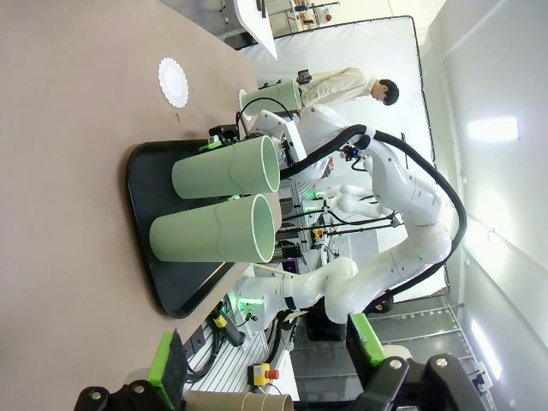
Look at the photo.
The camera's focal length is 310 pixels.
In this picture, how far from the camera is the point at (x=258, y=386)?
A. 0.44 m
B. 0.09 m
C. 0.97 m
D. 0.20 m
C
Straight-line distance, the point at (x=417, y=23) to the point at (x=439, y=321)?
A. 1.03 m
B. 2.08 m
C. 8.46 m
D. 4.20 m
D
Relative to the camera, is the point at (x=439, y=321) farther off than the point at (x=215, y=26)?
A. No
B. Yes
B
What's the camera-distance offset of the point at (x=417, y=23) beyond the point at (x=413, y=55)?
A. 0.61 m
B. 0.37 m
A
